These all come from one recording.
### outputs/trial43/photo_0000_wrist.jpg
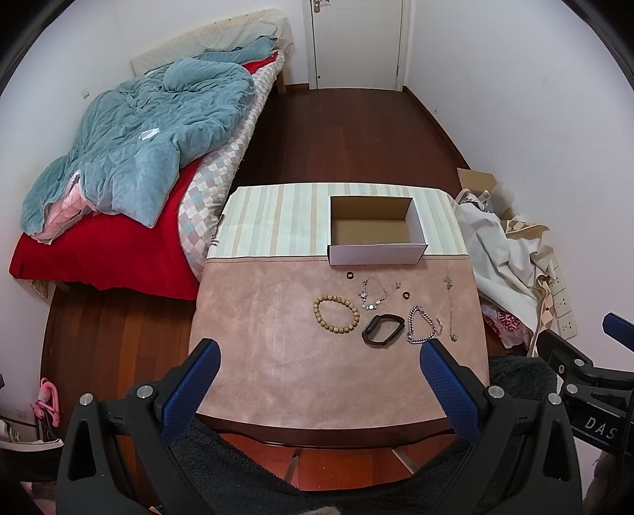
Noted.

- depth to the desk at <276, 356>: 15.6 inches
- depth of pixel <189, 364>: 3.2 inches
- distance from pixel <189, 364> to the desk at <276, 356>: 13.1 inches
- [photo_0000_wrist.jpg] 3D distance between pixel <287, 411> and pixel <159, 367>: 30.4 inches
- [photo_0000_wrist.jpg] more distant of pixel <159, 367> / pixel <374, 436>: pixel <159, 367>
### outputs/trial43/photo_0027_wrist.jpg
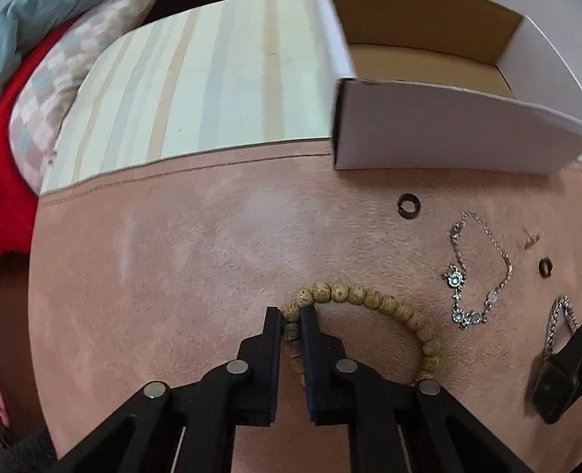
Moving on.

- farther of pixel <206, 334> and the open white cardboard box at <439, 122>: pixel <206, 334>
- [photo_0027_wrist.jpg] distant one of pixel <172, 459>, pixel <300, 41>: pixel <300, 41>
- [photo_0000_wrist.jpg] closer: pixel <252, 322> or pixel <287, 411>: pixel <287, 411>
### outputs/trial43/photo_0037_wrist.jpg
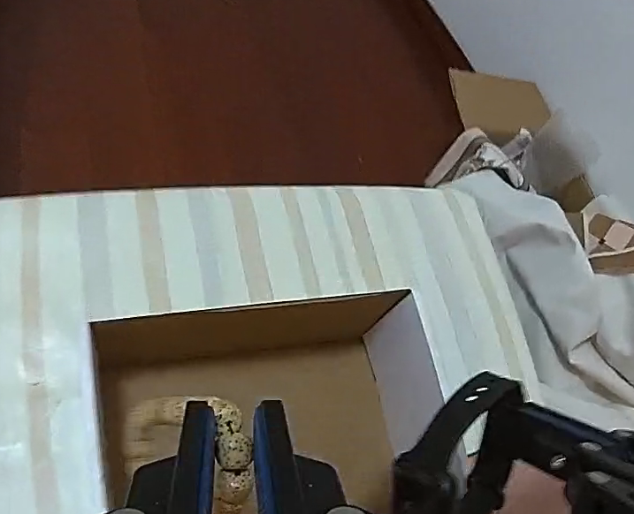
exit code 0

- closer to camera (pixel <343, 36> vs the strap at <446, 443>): the strap at <446, 443>
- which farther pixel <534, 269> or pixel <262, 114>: pixel <262, 114>
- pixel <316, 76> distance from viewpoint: 45.4 inches
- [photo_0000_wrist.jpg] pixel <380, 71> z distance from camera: 67.2 inches
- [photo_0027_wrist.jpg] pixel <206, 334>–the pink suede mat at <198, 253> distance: 1.7 inches
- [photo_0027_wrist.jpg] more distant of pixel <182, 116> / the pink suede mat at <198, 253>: pixel <182, 116>
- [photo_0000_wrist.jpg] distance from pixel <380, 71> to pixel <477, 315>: 94.9 inches
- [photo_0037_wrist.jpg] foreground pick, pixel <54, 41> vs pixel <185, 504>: pixel <185, 504>
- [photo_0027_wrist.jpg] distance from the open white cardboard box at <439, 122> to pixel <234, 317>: 5.3 inches
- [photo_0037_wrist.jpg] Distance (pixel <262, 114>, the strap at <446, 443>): 36.9 inches
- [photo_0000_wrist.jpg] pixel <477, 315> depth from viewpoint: 16.0 inches
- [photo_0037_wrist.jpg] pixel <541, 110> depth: 37.9 inches
